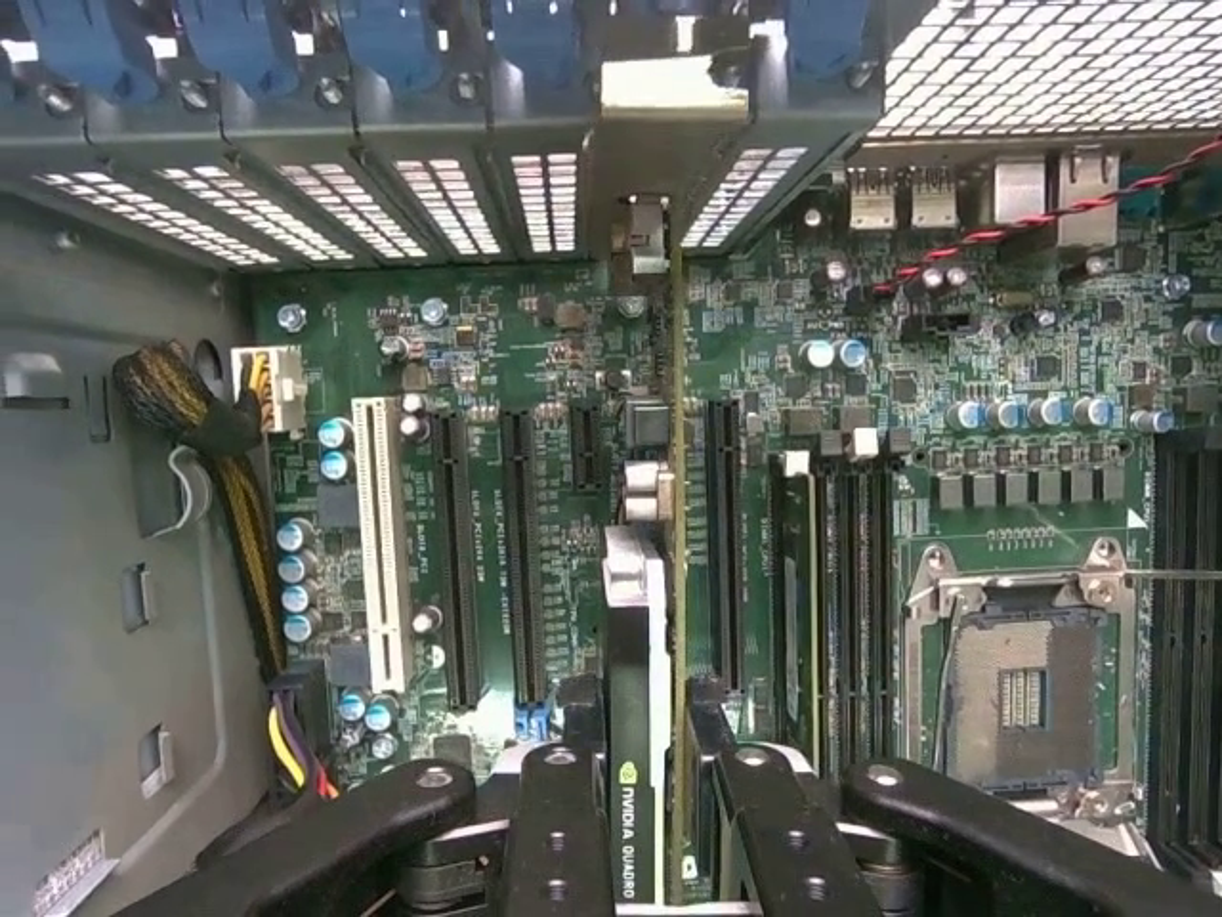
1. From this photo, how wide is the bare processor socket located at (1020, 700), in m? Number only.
0.077
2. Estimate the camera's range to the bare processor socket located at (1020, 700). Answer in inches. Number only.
9.5
